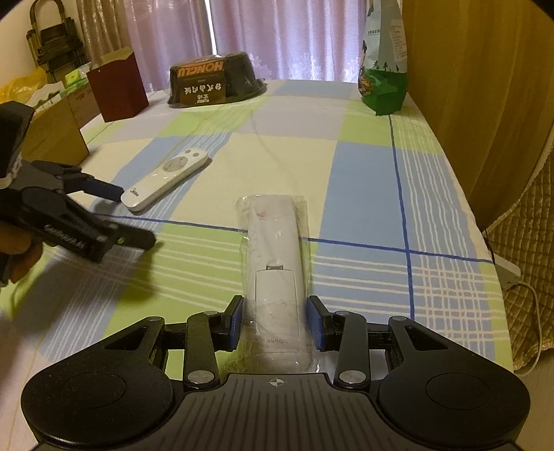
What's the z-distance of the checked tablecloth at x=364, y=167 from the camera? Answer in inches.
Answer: 10.7in
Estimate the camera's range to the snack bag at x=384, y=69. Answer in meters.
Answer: 0.305m
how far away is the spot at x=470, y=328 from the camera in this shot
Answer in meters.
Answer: 0.143m
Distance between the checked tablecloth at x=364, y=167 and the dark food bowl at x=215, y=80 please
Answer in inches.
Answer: 13.2in
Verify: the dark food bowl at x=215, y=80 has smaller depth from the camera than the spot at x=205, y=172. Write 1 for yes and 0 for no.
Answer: 0
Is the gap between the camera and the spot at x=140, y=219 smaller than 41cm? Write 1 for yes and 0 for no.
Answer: 1
